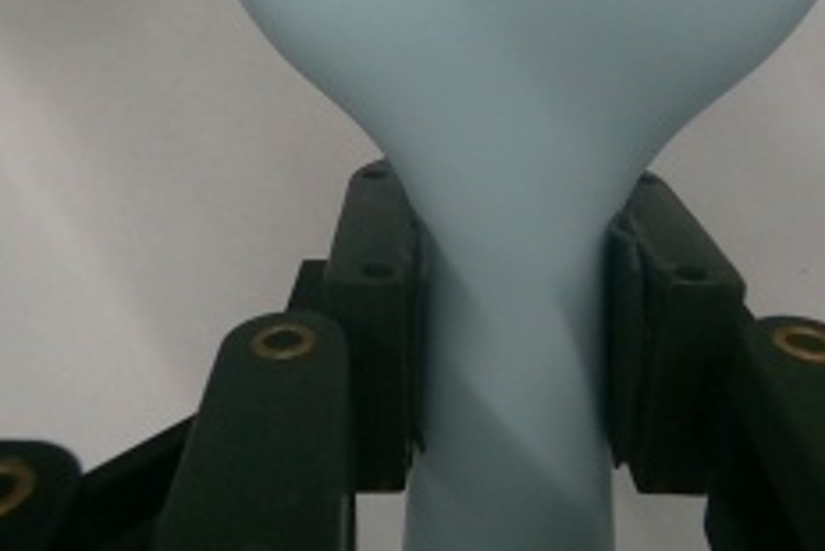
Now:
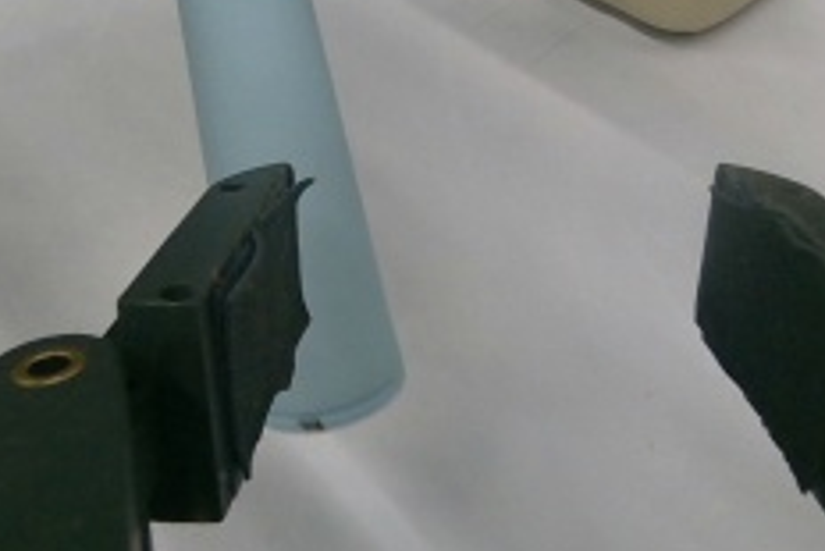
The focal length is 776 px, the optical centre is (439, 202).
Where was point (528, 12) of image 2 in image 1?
out of view
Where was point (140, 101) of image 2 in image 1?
out of view
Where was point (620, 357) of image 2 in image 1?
[769, 221]
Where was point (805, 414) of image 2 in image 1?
on the gripper
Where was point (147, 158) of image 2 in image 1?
out of view
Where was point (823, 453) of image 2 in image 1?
on the gripper
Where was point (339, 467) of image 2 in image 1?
hidden
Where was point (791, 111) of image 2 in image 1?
out of view
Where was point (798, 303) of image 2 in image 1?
on the gripper
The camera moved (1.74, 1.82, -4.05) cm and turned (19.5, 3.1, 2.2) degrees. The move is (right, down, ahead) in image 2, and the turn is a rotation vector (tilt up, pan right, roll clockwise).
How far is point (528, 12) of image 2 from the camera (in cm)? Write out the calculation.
Match in image 1: out of view, so can't triangulate
Depth by eye ≈ 30.6 cm
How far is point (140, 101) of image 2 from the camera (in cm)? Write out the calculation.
Match in image 1: out of view, so can't triangulate
Depth by eye ≈ 28.1 cm
